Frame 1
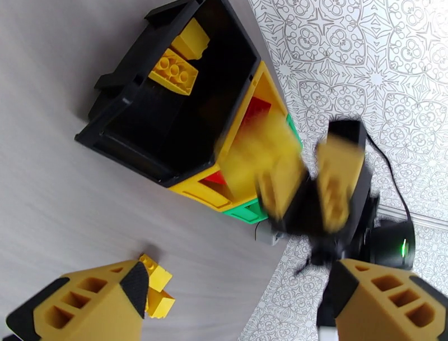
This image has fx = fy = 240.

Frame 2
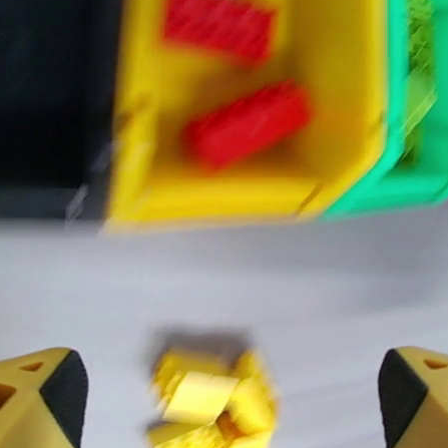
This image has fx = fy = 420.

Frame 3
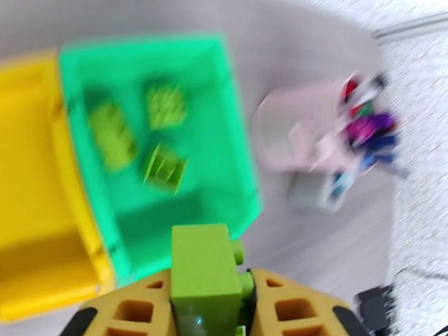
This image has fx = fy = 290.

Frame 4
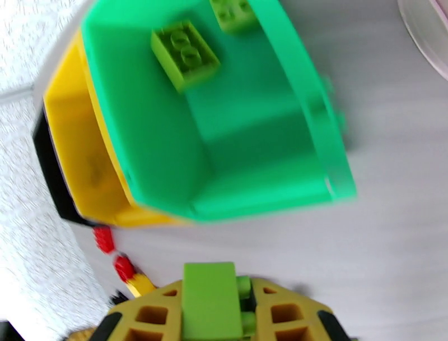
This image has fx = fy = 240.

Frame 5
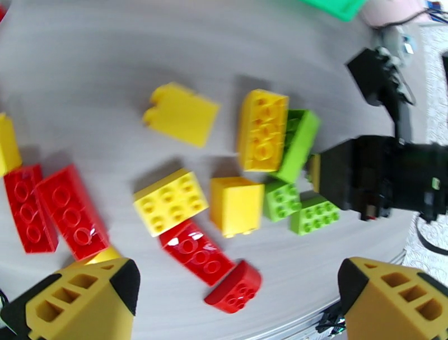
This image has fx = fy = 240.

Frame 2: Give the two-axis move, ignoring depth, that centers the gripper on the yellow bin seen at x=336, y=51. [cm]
6.1 cm to the right, 4.7 cm up.
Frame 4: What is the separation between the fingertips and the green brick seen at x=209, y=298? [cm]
2.4 cm.
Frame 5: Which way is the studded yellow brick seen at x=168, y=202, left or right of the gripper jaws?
Left.
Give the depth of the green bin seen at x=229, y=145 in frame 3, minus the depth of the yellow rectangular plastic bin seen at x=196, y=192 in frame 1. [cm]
-6.5 cm.
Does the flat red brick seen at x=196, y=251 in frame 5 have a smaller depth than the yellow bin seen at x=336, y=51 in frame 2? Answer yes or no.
Yes.
